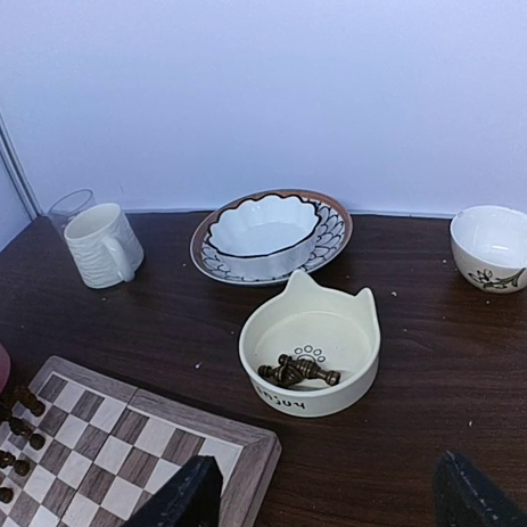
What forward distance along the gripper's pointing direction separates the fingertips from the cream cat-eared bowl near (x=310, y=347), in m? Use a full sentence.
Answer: Projected onto the approach axis, the distance from the fingertips to the cream cat-eared bowl near (x=310, y=347) comes to 0.24 meters.
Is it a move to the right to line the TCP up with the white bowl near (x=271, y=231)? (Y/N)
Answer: N
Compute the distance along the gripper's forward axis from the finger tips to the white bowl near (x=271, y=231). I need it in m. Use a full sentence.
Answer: In the pointing direction, the distance still to close between the jaws and the white bowl near (x=271, y=231) is 0.43 meters.
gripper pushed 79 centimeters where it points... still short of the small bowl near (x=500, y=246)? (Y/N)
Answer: N
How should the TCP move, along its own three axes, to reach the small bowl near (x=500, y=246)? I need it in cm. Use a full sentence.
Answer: Using the gripper's own axes, the move from the fingertips to the small bowl near (x=500, y=246) is 21 centimeters to the right, 6 centimeters down and 34 centimeters forward.
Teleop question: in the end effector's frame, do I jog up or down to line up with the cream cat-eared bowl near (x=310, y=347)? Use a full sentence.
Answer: In the gripper's own frame, pointing straight at the cream cat-eared bowl near (x=310, y=347) requires the gripper to move down.
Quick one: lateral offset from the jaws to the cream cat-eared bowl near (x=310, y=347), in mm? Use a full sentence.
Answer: Seen from the wrist camera, the cream cat-eared bowl near (x=310, y=347) is offset from the fingertips by 13 millimeters to the left.
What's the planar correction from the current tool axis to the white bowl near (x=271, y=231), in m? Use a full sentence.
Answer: The in-plane displacement from the gripper axis to the white bowl near (x=271, y=231) amounts to 0.07 meters to the left and 0.07 meters down.
